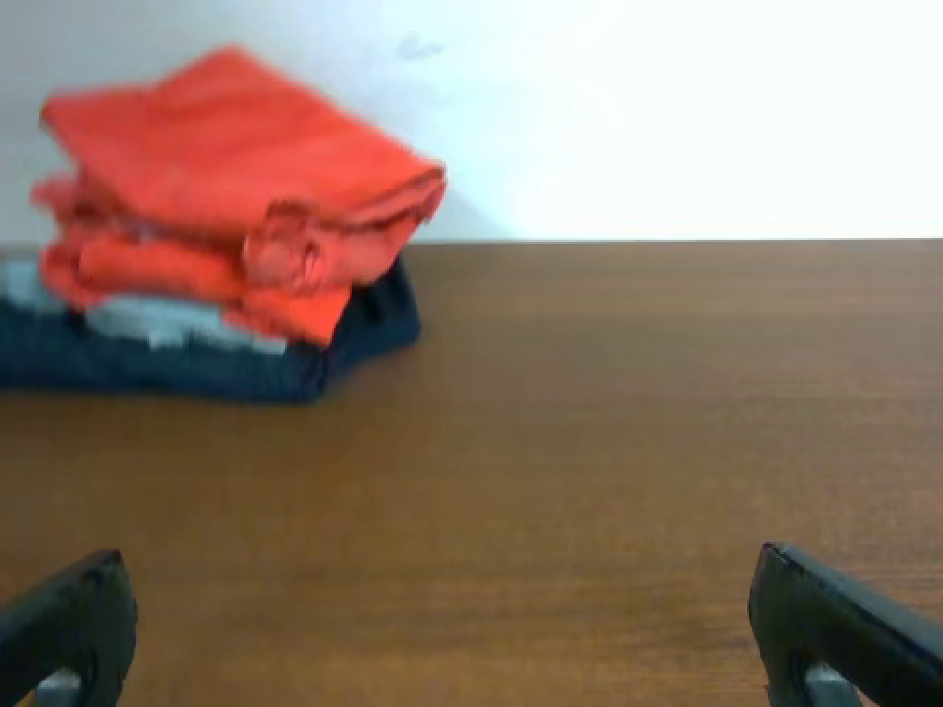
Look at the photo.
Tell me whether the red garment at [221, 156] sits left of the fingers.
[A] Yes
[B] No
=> A
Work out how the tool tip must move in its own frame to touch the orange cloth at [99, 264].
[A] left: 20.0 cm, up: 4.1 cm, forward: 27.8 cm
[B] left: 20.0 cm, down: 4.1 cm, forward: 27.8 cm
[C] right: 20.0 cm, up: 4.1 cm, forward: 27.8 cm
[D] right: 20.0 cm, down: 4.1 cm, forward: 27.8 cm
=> B
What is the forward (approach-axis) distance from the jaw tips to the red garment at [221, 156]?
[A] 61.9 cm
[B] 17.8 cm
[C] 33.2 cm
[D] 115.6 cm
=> C
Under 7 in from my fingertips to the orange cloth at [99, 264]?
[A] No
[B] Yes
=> A
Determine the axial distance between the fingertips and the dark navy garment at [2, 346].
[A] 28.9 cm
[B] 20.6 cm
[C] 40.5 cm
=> A
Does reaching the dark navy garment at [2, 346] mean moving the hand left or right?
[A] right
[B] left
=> B
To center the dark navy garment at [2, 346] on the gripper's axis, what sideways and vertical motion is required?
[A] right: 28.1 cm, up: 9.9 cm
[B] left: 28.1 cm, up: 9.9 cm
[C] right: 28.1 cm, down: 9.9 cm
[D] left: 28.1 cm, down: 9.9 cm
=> D
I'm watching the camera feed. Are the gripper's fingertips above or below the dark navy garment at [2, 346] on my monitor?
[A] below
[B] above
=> A
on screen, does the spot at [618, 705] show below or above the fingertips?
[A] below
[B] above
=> A
